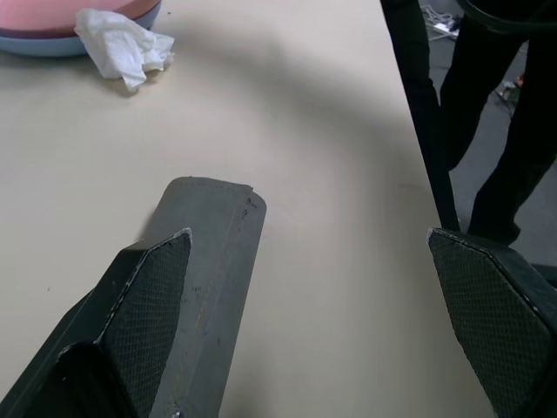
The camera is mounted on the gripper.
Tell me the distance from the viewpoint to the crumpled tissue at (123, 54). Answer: About 0.281 meters
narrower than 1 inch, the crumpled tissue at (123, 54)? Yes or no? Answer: No
